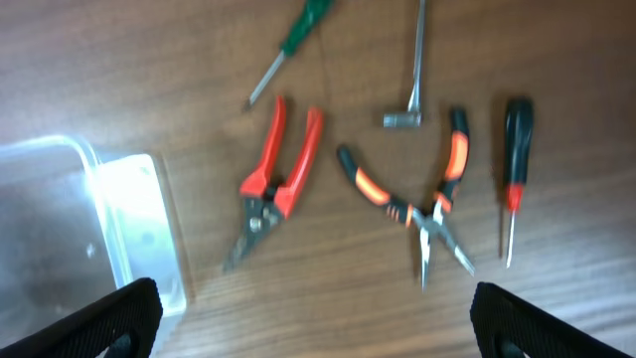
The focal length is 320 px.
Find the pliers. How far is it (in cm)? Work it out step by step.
Position in the image: (268, 199)
Opposite edges: (246, 179), (296, 200)
Size in the image = sqrt((296 - 246)^2 + (200 - 179)^2) = 54 px
Real size: about 4.9 cm
Distance = focal length * real size / size in the image = 320 * 4.9 / 54 = 29.0 cm
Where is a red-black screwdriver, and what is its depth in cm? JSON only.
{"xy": [520, 118], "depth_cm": 26.8}
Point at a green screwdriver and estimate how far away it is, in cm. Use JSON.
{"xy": [314, 16], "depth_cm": 27.8}
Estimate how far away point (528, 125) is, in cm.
26.8
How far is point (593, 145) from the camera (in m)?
0.285
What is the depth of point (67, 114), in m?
0.309
